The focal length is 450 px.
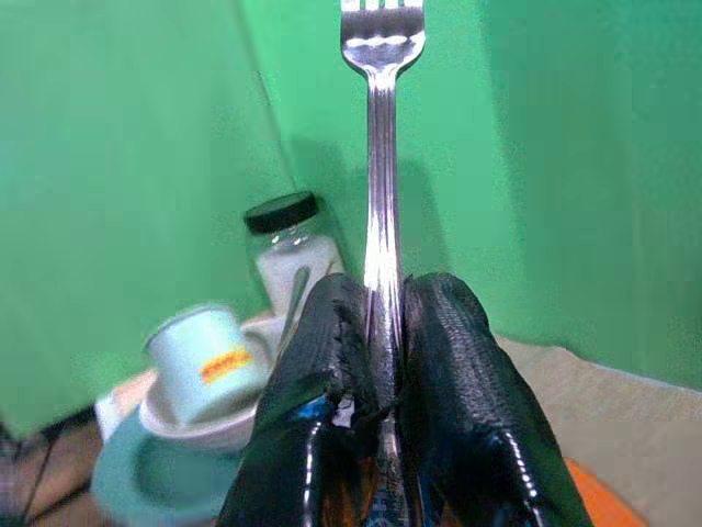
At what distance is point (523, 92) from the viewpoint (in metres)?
0.28

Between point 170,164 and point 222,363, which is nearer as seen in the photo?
point 222,363

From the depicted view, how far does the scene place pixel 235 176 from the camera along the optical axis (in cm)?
55.5

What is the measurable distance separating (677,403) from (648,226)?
0.12 meters

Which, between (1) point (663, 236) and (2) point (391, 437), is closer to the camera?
(2) point (391, 437)

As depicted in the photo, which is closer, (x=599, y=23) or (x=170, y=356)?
(x=599, y=23)

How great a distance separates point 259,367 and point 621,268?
0.886 ft

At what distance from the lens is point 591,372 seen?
0.33 meters

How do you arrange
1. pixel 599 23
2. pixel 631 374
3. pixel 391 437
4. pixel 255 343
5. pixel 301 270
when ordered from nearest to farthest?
pixel 391 437, pixel 599 23, pixel 631 374, pixel 255 343, pixel 301 270

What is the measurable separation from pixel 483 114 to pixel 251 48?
1.128ft

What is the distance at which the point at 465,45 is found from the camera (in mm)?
299

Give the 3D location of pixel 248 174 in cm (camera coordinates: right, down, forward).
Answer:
(-13.0, -10.8, 56.1)

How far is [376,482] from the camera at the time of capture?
7.0 centimetres

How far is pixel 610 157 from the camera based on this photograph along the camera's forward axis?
0.25 m

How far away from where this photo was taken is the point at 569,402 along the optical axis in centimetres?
32.0

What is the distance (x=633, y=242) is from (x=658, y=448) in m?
0.13

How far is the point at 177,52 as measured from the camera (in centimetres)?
50.8

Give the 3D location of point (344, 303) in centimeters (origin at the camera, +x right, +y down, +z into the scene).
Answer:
(-0.1, 0.8, 8.2)

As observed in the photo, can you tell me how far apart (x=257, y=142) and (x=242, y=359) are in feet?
1.02

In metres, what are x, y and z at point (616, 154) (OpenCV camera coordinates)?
(0.151, -0.059, 0.249)

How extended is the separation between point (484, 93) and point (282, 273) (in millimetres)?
302

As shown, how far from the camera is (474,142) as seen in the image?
1.078ft

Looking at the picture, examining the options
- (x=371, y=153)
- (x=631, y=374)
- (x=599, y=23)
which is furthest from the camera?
(x=631, y=374)
